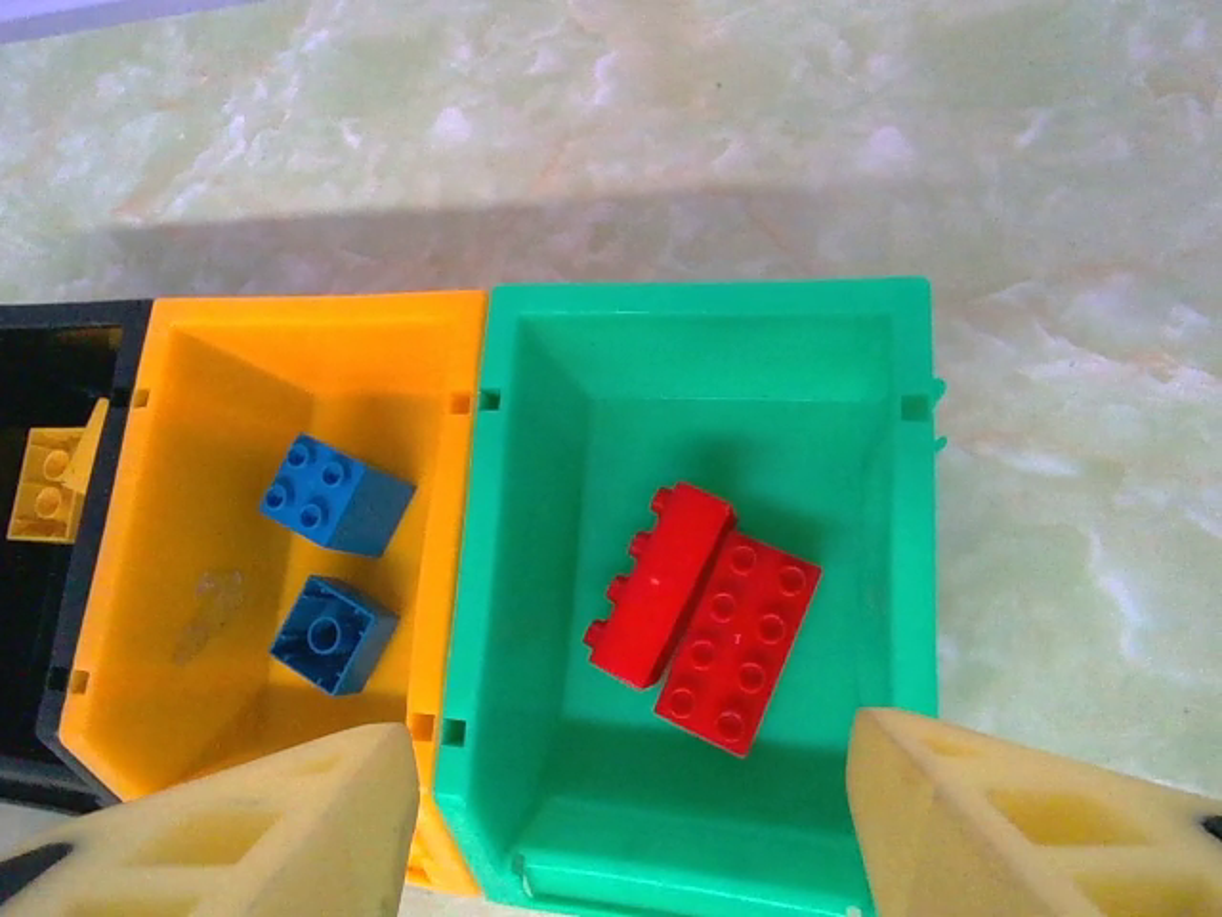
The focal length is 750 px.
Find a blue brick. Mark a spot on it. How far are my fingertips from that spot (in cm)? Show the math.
Where the fingertips would meet: pixel (630, 751), depth ≈ 9.3 cm
Blue brick: pixel (337, 501), depth ≈ 25.6 cm
Forward = object depth - fingertip depth = 25.6 - 9.3 = 16.3 cm
Right of the fingertips ≈ -9.8 cm
Down from the fingertips ≈ -2.2 cm
Straight-line distance = √(forward² + right² + down²) = √(16.3² + (-9.8)² + (-2.2)²) = 19.1 cm
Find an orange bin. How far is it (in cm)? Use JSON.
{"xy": [180, 696], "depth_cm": 24.9}
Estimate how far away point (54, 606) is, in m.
0.321
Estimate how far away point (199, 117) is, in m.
0.367
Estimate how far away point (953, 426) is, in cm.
25.3
